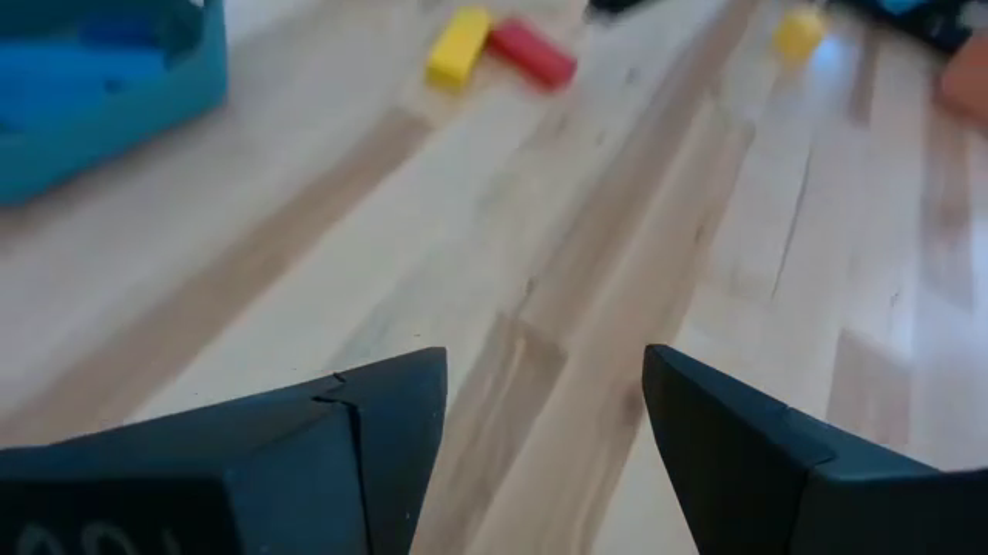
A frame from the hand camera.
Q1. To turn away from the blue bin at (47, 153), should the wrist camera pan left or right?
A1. right

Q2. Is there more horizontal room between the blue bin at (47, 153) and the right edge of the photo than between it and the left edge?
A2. yes

